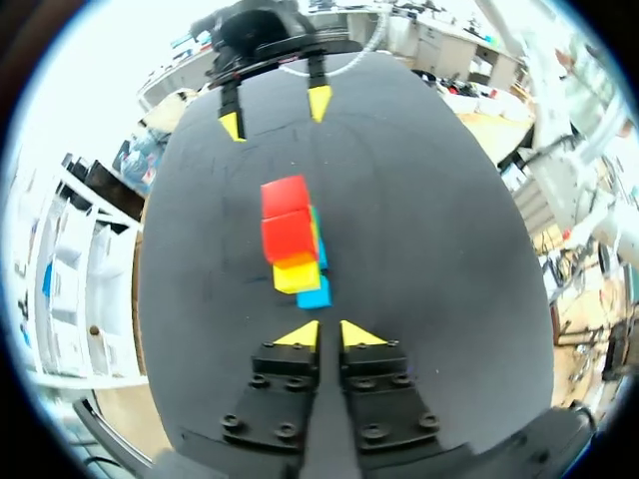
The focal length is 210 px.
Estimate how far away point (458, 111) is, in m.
1.312
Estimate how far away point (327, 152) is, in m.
0.306
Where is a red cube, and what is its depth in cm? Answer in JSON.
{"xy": [285, 195], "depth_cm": 14.4}
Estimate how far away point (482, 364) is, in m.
0.180
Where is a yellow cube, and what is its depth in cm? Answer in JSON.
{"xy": [301, 278], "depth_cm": 15.2}
